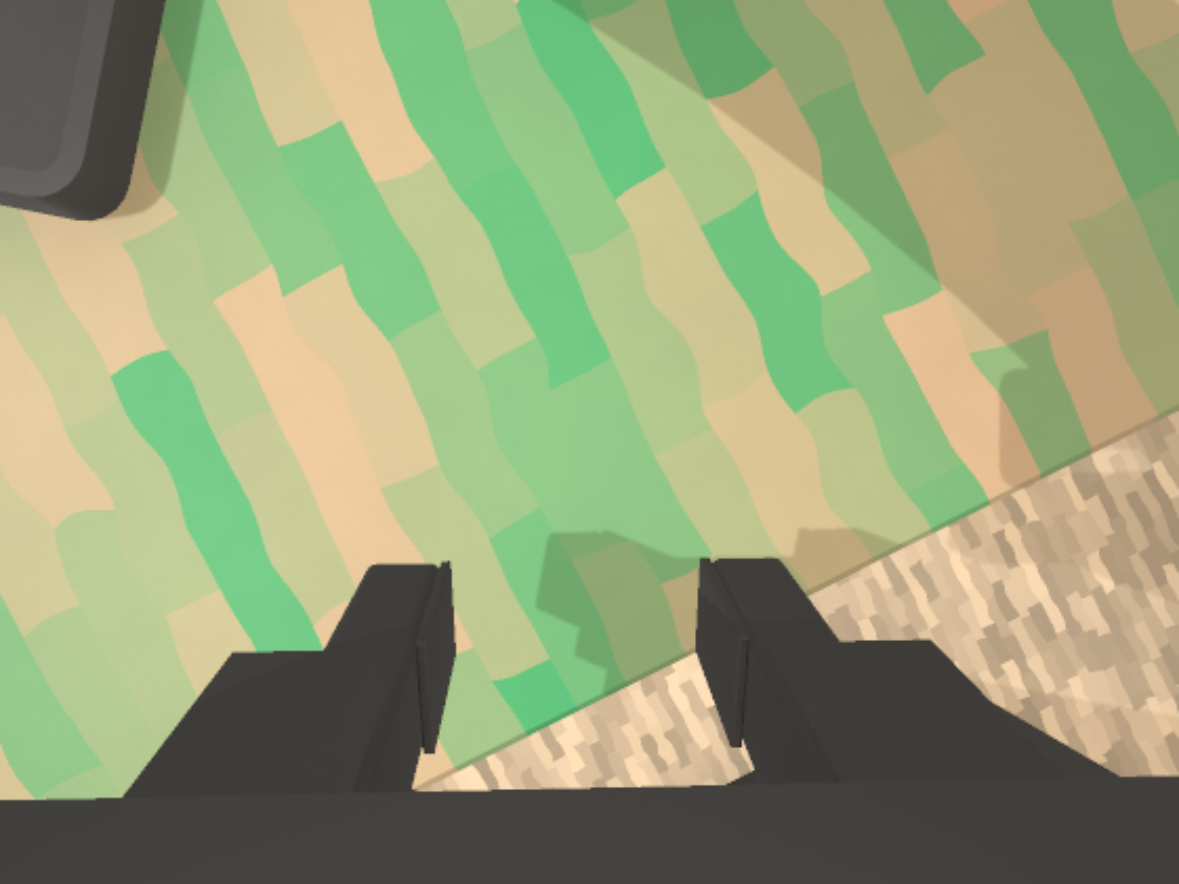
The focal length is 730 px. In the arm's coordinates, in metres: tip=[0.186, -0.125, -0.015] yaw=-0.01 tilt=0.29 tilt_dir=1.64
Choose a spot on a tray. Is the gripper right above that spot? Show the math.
Tray: pixel (15, 72)
Spot straight below the gripper: (573, 569)
Gap right in the image ≈ -0.136 m
Gap up in the image ≈ 0.124 m
Image right, in the arm's axes = (cos(yaw), sin(yaw)) = (cos(-0.01), sin(-0.01)) = (1.000, -0.010)
Image up, in the arm's axes = (-sin(yaw), cos(yaw)) = (0.010, 1.000)
Move = gap right * image right + gap up * image up = -0.136 * (1.000, -0.010) + 0.124 * (0.010, 1.000) = (-0.135, 0.125) m
New position = tip + move = (0.186, -0.125) + (-0.135, 0.125) = (0.051, 0.000) m
Length of the move = sqrt((-0.135)^2 + 0.125^2) = 0.184 m
Lined up (within 0.02 m)? 0.184 >= 0.02, so no
